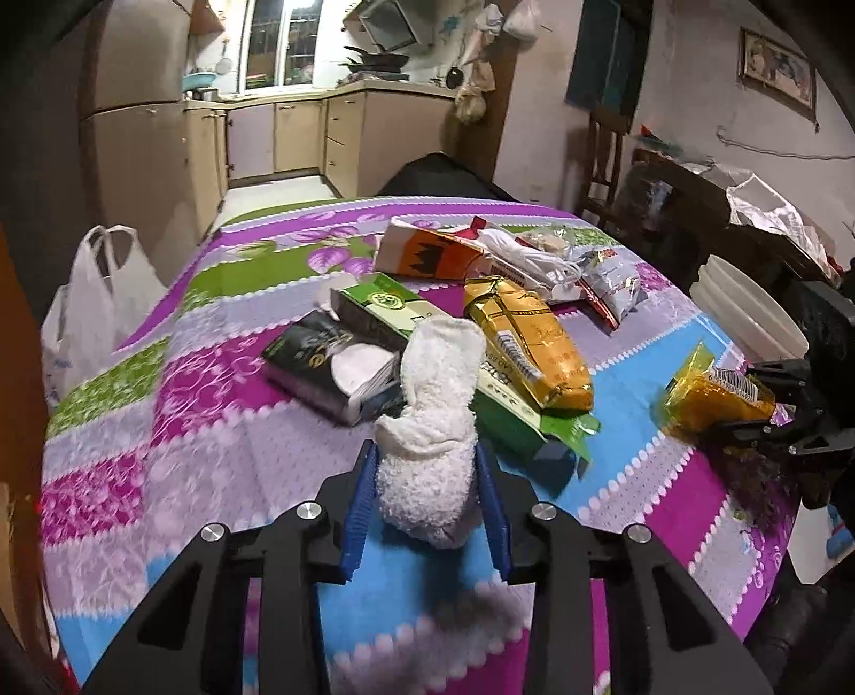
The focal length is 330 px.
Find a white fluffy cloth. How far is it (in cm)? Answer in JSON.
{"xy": [426, 471], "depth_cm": 11.0}
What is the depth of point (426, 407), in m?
0.124
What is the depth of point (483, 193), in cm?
126.8
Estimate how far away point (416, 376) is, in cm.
13.4
